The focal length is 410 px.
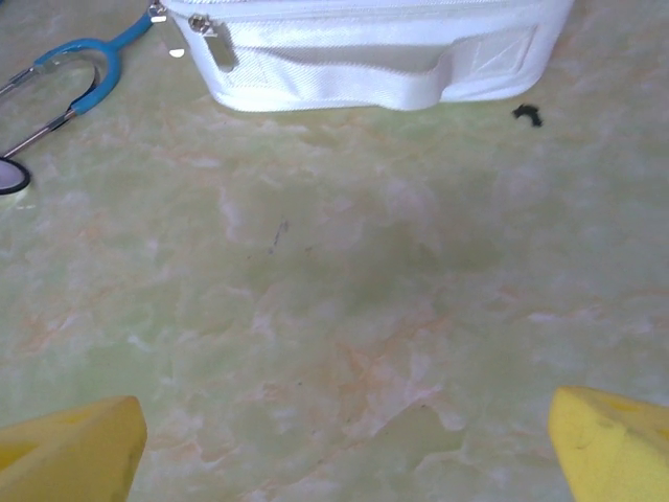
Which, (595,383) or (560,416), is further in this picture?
(595,383)

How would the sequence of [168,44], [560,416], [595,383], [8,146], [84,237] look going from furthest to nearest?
[8,146], [84,237], [168,44], [595,383], [560,416]

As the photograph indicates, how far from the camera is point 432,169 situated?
0.271 meters

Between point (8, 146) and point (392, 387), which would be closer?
point (392, 387)

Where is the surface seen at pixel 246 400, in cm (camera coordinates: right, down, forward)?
(-5.2, 8.4, 23.0)

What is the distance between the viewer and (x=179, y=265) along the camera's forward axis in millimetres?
265

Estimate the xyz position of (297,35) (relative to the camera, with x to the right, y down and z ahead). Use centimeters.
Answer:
(-2.3, -12.3, 22.9)

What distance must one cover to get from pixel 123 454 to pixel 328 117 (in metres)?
0.256

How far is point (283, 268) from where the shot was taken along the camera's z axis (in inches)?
10.11

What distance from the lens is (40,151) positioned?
0.314m

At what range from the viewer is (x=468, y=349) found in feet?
0.745

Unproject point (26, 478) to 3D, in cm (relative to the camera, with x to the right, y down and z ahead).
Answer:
(-4.8, 3.5, 6.2)

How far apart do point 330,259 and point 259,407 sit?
9.5 cm

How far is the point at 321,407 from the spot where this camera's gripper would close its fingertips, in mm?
141

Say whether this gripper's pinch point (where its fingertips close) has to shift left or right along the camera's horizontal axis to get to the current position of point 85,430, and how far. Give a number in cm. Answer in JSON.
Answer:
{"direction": "left", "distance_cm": 4.9}

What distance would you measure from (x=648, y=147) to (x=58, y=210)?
16.00 inches

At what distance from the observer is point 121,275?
10.52 inches

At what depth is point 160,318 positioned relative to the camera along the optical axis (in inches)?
9.96

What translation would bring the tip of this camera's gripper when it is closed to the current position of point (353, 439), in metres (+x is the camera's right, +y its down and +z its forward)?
(0.007, 0.064, 0.123)

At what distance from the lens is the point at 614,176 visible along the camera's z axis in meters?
0.256

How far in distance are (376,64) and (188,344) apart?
201 millimetres

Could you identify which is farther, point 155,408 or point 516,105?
point 516,105

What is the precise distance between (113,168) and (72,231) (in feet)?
0.177

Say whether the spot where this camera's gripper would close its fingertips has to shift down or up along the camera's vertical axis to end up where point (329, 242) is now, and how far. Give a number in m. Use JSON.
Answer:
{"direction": "up", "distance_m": 0.043}

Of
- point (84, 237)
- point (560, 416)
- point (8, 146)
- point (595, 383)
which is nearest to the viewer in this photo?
point (560, 416)

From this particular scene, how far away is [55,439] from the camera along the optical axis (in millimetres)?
70

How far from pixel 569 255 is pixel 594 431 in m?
0.188
